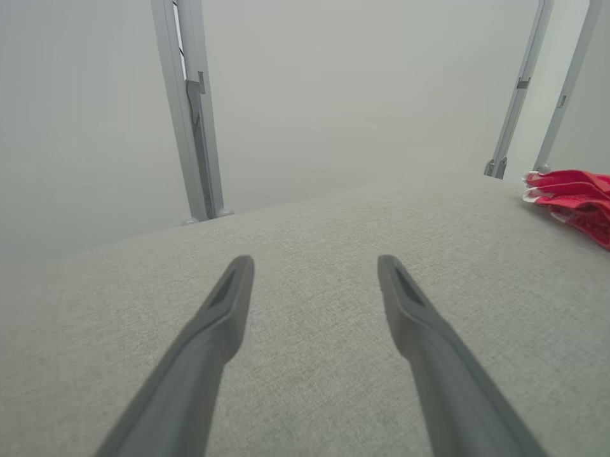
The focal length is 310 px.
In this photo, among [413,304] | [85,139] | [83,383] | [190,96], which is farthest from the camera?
[190,96]

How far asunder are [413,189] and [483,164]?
2.575 ft

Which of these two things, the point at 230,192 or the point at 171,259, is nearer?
the point at 171,259

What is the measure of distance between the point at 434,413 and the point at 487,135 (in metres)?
1.157

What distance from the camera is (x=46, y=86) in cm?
44.5

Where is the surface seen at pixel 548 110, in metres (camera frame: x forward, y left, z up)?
(0.941, -0.777, 0.380)

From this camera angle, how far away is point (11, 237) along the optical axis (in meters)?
0.506

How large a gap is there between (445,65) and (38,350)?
94.2 centimetres

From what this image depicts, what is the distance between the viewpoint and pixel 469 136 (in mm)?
961

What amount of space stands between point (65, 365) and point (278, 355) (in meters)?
0.122

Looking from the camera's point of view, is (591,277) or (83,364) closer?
(83,364)

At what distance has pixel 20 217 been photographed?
1.638ft

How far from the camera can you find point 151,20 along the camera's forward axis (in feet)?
1.553

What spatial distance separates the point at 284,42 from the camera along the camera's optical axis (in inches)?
23.10

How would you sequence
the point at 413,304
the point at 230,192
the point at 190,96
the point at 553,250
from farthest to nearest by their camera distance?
the point at 230,192 → the point at 190,96 → the point at 553,250 → the point at 413,304

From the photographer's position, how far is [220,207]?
681 millimetres

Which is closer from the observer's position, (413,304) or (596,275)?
(413,304)

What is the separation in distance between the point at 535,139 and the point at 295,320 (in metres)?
1.171

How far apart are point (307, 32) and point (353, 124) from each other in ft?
0.747

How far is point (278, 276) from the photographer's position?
25.7cm

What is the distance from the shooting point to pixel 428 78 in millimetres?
782

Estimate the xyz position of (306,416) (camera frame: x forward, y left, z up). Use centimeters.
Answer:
(15.7, -0.1, -9.3)

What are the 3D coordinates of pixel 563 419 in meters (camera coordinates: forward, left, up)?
(0.160, -0.140, -0.104)
